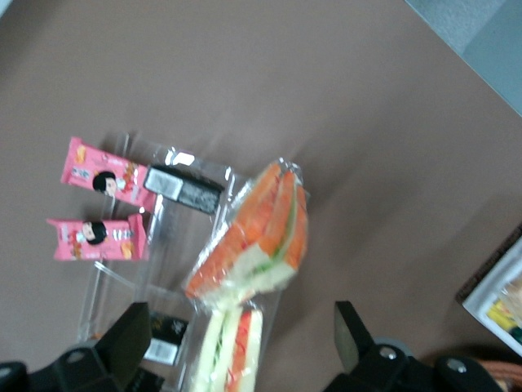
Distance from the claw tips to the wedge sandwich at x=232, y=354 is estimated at 15.4 cm.
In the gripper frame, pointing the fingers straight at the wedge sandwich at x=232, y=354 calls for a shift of 1.9 cm left and 10.4 cm down.
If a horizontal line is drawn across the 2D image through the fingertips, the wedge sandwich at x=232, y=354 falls below it.
